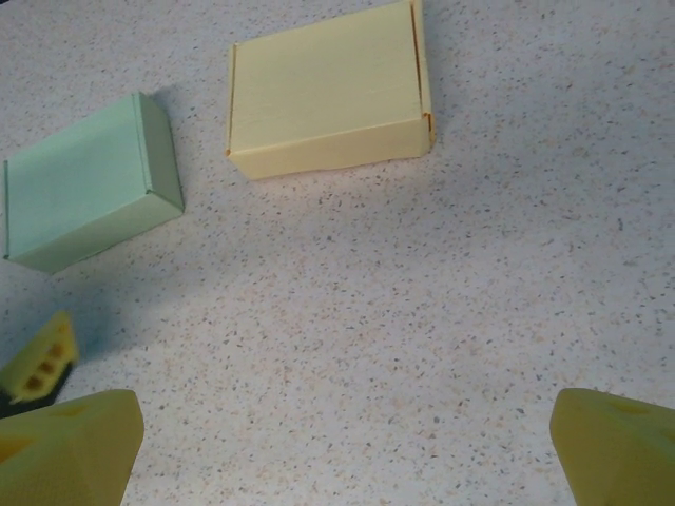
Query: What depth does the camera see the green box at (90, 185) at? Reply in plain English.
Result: The green box at (90, 185) is at a depth of 0.336 m.
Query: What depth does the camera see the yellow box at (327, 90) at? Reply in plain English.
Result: The yellow box at (327, 90) is at a depth of 0.292 m.
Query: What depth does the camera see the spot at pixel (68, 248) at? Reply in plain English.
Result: The spot at pixel (68, 248) is at a depth of 0.348 m.
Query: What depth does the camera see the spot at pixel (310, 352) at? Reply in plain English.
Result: The spot at pixel (310, 352) is at a depth of 0.292 m.
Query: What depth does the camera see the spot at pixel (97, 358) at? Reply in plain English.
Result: The spot at pixel (97, 358) is at a depth of 0.340 m.
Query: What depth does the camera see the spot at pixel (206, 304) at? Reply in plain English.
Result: The spot at pixel (206, 304) is at a depth of 0.325 m.
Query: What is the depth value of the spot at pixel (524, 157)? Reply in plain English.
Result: The distance between the lens and the spot at pixel (524, 157) is 0.285 m.
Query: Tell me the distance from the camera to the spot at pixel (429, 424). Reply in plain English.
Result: The spot at pixel (429, 424) lies at roughly 0.258 m from the camera.
